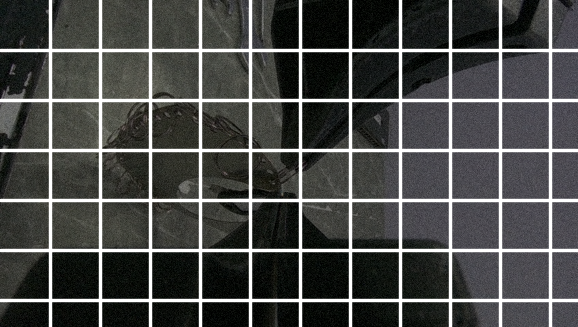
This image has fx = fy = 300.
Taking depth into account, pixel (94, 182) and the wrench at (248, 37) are 24.4 centimetres apart.
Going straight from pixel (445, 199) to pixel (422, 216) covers 6.2 centimetres.
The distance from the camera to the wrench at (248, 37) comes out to 37.1 centimetres.
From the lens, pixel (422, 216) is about 70.0 centimetres away.
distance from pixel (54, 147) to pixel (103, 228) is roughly 7.0 centimetres
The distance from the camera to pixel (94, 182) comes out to 22.9 centimetres.
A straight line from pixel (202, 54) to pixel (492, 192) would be 63.4 centimetres long.
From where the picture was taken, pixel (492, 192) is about 62.8 centimetres away.
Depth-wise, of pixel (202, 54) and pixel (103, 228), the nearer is pixel (103, 228).
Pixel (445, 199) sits 68.0 centimetres from the camera.
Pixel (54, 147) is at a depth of 21.0 centimetres.
